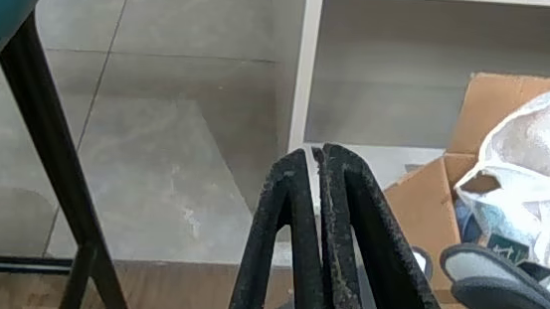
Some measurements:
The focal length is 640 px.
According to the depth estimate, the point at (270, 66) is 1.418m from the camera.
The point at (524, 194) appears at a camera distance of 0.762m.
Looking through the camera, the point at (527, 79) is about 0.777m away.
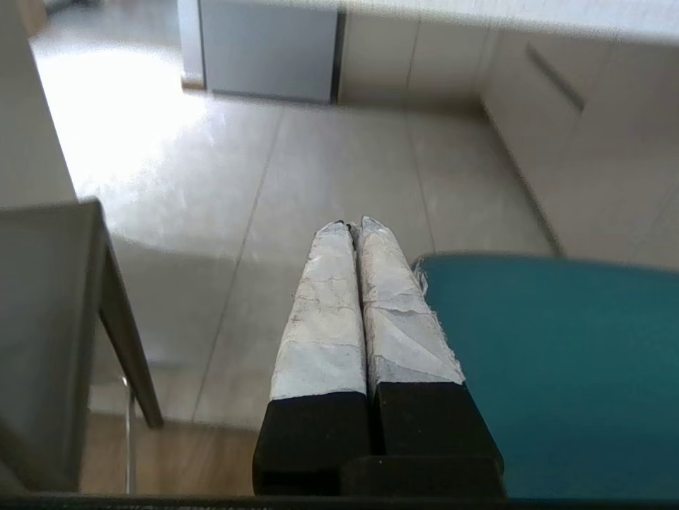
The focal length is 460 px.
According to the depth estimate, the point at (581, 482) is 0.312m from the camera.
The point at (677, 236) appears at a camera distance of 0.962m.
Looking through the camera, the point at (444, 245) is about 1.507m away.
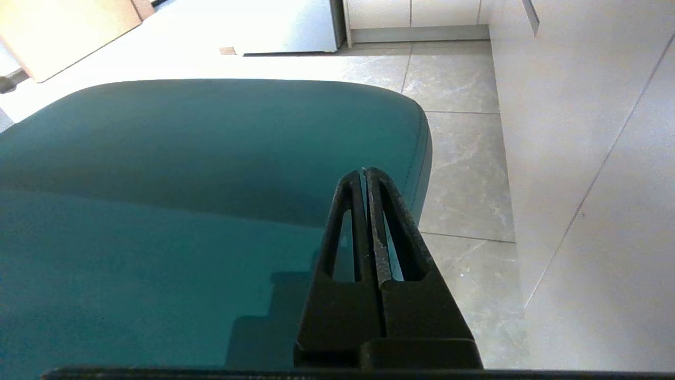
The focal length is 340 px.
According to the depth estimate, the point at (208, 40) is 2.168m from the camera.
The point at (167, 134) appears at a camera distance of 0.265m.
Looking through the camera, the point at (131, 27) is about 2.554m away.
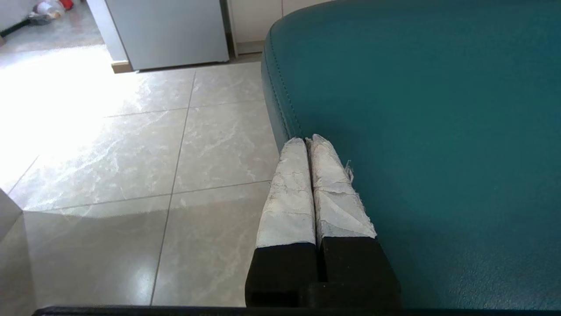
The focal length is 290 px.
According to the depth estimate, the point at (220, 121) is 1.326m from the camera.
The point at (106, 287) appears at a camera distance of 0.747m.
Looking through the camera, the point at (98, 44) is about 2.196m away.
